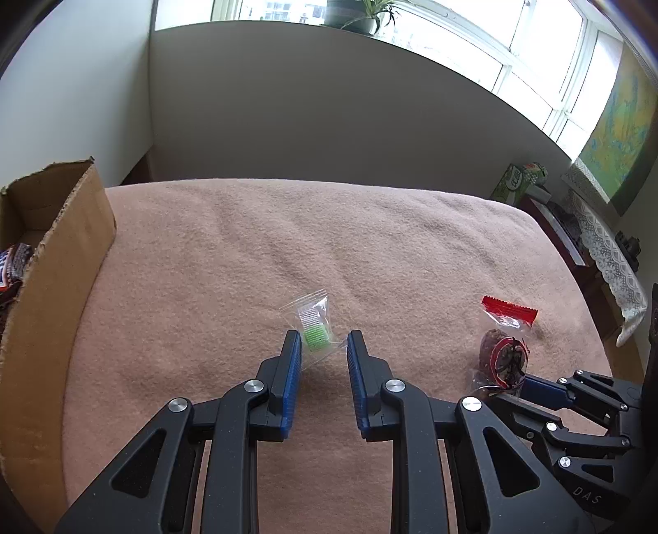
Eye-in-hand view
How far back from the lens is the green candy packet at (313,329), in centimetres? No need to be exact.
approx. 14 centimetres
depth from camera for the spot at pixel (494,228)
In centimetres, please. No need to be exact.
approx. 26 centimetres
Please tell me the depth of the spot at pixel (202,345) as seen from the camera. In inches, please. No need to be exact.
approx. 5 inches
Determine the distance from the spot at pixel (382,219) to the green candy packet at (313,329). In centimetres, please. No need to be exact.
approx. 12 centimetres
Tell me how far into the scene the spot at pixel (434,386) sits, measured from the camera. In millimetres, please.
approx. 133 millimetres
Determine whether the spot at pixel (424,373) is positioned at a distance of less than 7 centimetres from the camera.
no
